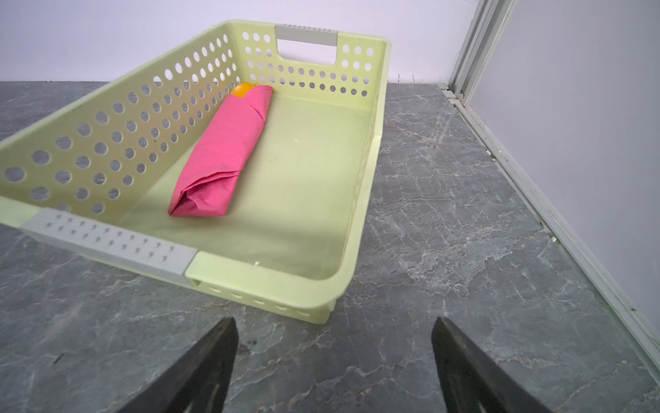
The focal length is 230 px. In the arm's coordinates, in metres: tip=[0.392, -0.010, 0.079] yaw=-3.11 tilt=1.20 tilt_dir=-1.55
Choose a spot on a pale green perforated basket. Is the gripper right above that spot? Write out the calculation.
Pale green perforated basket: at (267, 286)
Spot straight below the gripper: (329, 363)
Offset right in the picture ≈ -0.025 m
Offset up in the picture ≈ 0.011 m
Picture right, in the arm's axes = (cos(yaw), sin(yaw)) = (cos(-3.11), sin(-3.11)) = (-1.000, -0.032)
Picture up, in the arm's axes = (-sin(yaw), cos(yaw)) = (0.032, -1.000)
Move = offset right × picture right + offset up × picture up = -0.025 × (-1.000, -0.032) + 0.011 × (0.032, -1.000) = (0.025, -0.010) m
Target = tip + move = (0.392, -0.010) + (0.025, -0.010) = (0.417, -0.020) m
Length of the move = √(0.025² + (-0.010)²) = 0.027 m
Lined up (within 0.02 m)? 0.027 ≥ 0.02, so no
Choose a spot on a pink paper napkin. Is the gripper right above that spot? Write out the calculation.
Pink paper napkin: at (222, 153)
Spot straight below the gripper: (329, 363)
Offset right in the picture ≈ -0.103 m
Offset up in the picture ≈ 0.154 m
Picture right, in the arm's axes = (cos(yaw), sin(yaw)) = (cos(-3.11), sin(-3.11)) = (-1.000, -0.032)
Picture up, in the arm's axes = (-sin(yaw), cos(yaw)) = (0.032, -1.000)
Move = offset right × picture right + offset up × picture up = -0.103 × (-1.000, -0.032) + 0.154 × (0.032, -1.000) = (0.108, -0.151) m
Target = tip + move = (0.392, -0.010) + (0.108, -0.151) = (0.500, -0.161) m
Length of the move = √(0.108² + (-0.151)²) = 0.186 m
Lined up (within 0.02 m)? 0.186 ≥ 0.02, so no
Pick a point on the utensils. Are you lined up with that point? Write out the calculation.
Utensils: at (242, 89)
Spot straight below the gripper: (329, 363)
Offset right in the picture ≈ -0.112 m
Offset up in the picture ≈ 0.272 m
Picture right, in the arm's axes = (cos(yaw), sin(yaw)) = (cos(-3.11), sin(-3.11)) = (-1.000, -0.032)
Picture up, in the arm's axes = (-sin(yaw), cos(yaw)) = (0.032, -1.000)
Move = offset right × picture right + offset up × picture up = -0.112 × (-1.000, -0.032) + 0.272 × (0.032, -1.000) = (0.121, -0.268) m
Target = tip + move = (0.392, -0.010) + (0.121, -0.268) = (0.513, -0.278) m
Length of the move = √(0.121² + (-0.268)²) = 0.294 m
Lined up (within 0.02 m)? 0.294 ≥ 0.02, so no
